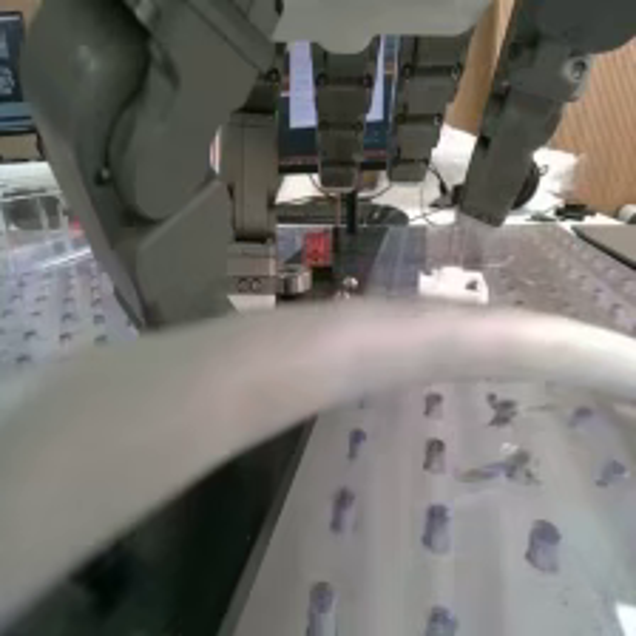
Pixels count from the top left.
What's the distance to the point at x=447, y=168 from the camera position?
105.9 centimeters from the camera.
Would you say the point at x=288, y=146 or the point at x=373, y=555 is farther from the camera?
the point at x=288, y=146
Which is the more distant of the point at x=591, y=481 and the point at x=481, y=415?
Probably the point at x=481, y=415.
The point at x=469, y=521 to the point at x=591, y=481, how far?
About 3.9 centimeters, straight-line.
